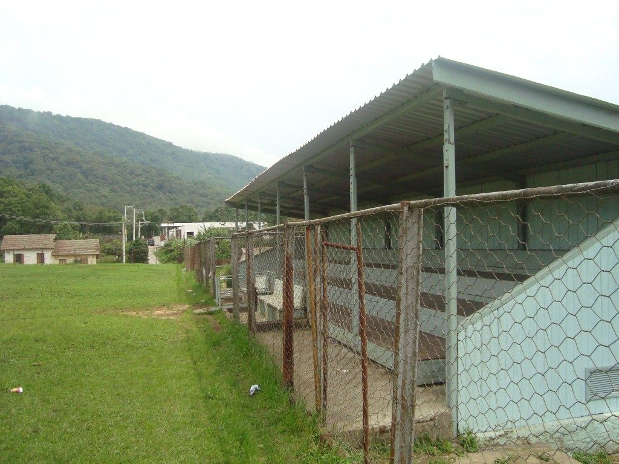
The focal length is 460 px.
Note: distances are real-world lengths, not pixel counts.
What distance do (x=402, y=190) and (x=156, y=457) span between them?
8895 mm

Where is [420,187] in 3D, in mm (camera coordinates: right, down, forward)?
(2591, -1038, 10734)

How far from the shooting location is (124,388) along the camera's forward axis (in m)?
5.05

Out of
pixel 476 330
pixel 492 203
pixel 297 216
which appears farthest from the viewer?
pixel 297 216

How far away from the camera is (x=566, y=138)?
5.71 m

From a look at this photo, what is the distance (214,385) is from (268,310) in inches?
93.6

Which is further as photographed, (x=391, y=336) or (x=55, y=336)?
(x=55, y=336)

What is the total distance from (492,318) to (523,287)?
39 centimetres

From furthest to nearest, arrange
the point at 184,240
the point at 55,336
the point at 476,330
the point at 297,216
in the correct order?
1. the point at 184,240
2. the point at 297,216
3. the point at 55,336
4. the point at 476,330

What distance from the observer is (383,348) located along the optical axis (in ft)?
16.7

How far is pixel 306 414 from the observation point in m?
3.87

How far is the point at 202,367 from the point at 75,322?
182 inches

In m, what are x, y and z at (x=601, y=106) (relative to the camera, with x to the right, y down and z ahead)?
(2.90, -1.25, 4.57)

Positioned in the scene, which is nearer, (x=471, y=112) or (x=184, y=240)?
(x=471, y=112)

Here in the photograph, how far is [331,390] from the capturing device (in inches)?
175

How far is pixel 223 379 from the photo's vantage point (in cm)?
523

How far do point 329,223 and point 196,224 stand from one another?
196 feet

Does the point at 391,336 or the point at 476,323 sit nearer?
the point at 476,323

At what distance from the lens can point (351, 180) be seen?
618 cm

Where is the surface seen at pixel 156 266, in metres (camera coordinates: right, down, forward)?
(-11.10, 2.53, 33.44)

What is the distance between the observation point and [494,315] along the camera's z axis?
13.6ft

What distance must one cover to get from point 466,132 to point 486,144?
1079mm

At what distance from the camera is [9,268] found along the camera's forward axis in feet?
94.1
